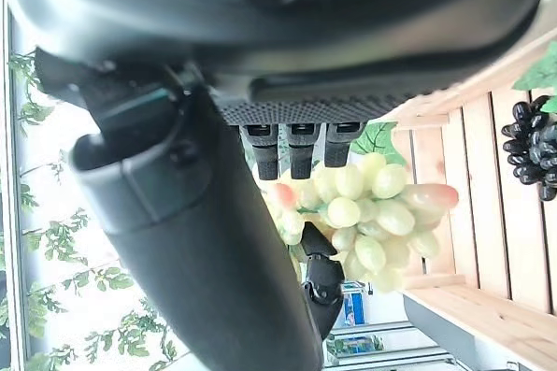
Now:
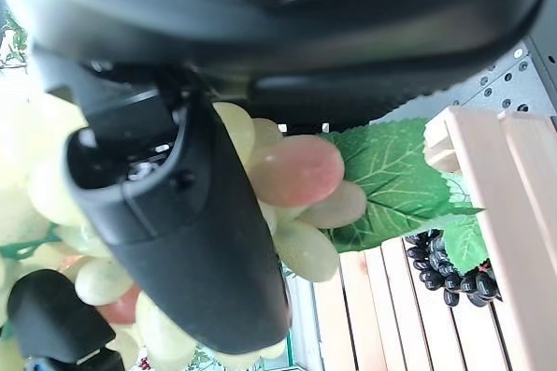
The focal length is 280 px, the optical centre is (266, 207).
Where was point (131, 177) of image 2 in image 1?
moved
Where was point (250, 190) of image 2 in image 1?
on the gripper
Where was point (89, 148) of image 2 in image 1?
on the gripper
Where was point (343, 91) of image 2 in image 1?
on the gripper
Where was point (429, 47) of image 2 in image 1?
on the gripper
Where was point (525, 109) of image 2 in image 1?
out of view
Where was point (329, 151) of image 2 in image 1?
moved
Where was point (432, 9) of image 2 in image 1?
on the gripper
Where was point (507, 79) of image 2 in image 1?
out of view
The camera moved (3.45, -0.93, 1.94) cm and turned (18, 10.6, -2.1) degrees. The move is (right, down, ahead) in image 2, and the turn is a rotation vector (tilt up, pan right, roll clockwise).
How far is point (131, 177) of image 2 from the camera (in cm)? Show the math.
Same point in image 1: it moved, so can't triangulate
Depth by eye: about 5.4 cm
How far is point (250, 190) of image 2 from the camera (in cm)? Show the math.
Same point in image 1: it moves with the camera, so can't triangulate
Depth by eye: about 7.1 cm
